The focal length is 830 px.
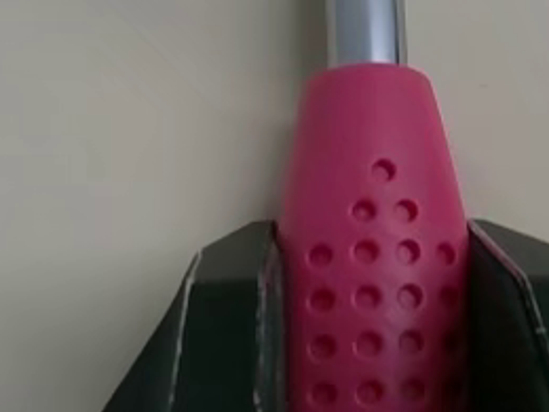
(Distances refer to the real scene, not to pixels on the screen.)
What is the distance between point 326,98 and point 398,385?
0.034 metres

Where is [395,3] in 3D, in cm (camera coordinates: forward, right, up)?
(10.2, 1.5, 2.5)

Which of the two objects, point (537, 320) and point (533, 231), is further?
point (533, 231)

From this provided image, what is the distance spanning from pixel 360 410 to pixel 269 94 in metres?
0.043

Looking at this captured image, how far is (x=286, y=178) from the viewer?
0.309ft

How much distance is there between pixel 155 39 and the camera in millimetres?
110

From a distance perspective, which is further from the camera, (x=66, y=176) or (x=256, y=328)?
(x=66, y=176)

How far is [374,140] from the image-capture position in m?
0.089

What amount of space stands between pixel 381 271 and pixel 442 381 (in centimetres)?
1.2

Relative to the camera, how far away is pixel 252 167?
0.102 metres

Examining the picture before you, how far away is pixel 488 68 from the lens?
0.339 feet

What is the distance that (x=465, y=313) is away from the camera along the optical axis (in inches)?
3.23

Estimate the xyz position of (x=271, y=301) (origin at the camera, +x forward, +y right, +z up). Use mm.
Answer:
(75, 0, -9)

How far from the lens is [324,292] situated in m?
0.084

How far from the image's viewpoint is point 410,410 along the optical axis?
0.258 ft

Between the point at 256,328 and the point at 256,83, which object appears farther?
the point at 256,83

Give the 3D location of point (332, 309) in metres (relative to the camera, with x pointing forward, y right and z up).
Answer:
(0.082, 0.006, -0.010)

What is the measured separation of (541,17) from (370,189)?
0.040 meters

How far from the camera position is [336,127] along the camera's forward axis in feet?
0.299

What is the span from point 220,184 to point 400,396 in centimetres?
3.6

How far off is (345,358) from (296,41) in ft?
0.146
